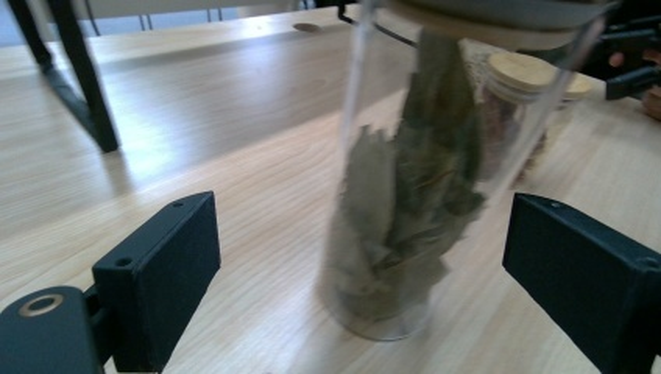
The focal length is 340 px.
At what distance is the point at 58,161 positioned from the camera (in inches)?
11.21

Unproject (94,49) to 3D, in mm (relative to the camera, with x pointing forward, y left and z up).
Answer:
(461, 325, 191)

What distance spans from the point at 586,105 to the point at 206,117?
55.1cm

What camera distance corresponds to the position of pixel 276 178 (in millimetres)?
302

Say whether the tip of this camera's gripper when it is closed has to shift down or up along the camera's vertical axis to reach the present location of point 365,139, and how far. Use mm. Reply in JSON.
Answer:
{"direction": "up", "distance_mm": 27}

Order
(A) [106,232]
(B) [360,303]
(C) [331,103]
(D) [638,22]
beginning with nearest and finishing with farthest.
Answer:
(B) [360,303]
(A) [106,232]
(C) [331,103]
(D) [638,22]

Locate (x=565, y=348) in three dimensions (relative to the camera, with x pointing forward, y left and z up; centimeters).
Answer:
(20.4, -14.3, -9.8)

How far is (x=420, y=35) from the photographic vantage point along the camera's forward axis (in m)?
0.104

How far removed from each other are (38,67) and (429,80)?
1.615ft

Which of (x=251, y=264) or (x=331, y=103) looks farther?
(x=331, y=103)

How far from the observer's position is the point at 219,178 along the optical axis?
29.3 centimetres

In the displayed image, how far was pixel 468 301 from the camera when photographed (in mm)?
224

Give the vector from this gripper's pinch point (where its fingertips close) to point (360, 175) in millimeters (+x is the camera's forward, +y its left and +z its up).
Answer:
(33, -3, 13)

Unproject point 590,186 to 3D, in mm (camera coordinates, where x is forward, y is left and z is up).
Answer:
(347, -268, 2)

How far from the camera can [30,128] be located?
0.314m

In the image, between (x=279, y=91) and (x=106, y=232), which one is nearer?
(x=106, y=232)

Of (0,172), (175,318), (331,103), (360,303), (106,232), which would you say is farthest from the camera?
(331,103)

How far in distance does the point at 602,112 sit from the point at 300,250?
0.519m

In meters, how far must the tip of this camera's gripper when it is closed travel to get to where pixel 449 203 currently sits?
0.041

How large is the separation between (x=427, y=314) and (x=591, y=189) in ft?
0.868

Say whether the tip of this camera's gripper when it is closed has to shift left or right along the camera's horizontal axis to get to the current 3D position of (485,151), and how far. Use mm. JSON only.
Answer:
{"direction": "right", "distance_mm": 45}

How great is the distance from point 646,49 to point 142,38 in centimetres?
75.2

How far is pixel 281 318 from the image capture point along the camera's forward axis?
201mm

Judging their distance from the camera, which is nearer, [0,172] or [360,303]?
[360,303]

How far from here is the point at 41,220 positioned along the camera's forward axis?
236 mm

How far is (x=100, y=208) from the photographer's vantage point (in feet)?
0.827
